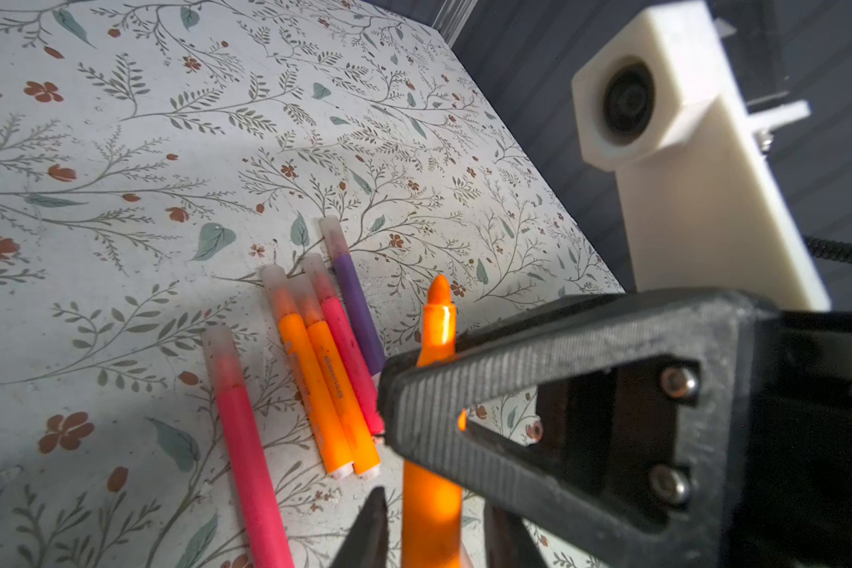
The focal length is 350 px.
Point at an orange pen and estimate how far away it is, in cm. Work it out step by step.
Location: (328, 431)
Edge pixels: (271, 264), (343, 476)
Span in the image = √((343 - 271)² + (476 - 264)²) = 224 px
Actual span ≈ 13.4 cm
Depth = focal length × actual span / span in the image = 350 × 13.4 / 224 = 20.9 cm
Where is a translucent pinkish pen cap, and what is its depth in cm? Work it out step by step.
Location: (225, 371)
Edge pixels: (213, 326), (230, 389)
Span in the image = √((230 - 213)² + (389 - 326)²) = 65 px
Actual span ≈ 3.6 cm
Depth = focal length × actual span / span in the image = 350 × 3.6 / 65 = 19.4 cm
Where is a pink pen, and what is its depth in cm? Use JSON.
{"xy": [249, 467], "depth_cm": 17.3}
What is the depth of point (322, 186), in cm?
30.6
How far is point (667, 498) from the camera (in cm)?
8.1
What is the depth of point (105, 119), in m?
0.224
